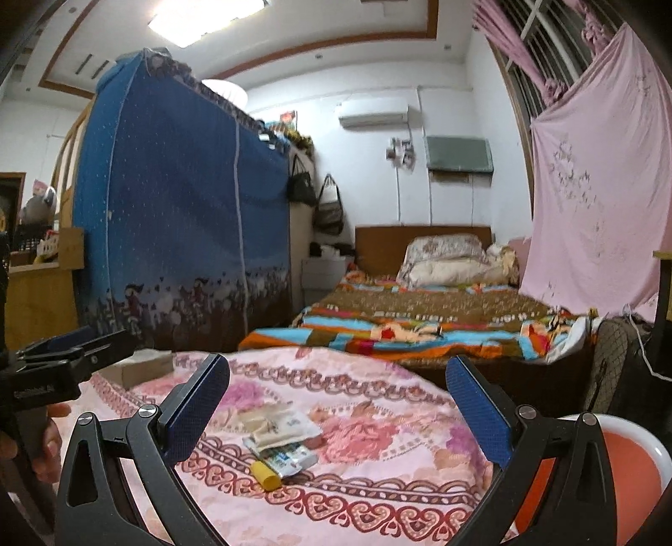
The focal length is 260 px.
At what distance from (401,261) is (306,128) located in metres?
1.91

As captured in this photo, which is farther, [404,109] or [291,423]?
[404,109]

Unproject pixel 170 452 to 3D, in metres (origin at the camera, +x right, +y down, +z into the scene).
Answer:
(-0.051, 0.055, 0.053)

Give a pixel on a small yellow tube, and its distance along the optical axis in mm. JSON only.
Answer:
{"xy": [266, 474], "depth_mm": 147}

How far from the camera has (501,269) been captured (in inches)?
71.19

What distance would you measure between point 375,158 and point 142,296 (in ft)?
8.27

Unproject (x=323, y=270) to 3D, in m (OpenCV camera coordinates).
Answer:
(-0.115, -0.021, 2.336)

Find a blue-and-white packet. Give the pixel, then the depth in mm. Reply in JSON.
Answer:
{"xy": [285, 454], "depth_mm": 182}

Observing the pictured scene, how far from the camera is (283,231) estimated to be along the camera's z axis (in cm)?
191.3

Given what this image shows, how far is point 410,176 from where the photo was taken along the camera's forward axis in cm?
251.1

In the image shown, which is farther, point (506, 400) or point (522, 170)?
point (522, 170)

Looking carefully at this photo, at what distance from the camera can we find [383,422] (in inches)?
8.98

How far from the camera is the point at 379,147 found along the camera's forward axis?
256.2cm

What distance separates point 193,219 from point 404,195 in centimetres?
210.9

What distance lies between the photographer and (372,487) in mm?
137

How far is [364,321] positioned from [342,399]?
2.387ft

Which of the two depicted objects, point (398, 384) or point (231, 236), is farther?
point (231, 236)

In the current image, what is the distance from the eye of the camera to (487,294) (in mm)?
1495

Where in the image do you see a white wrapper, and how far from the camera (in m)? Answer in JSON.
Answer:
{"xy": [276, 425], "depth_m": 0.217}

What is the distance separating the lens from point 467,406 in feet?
0.28
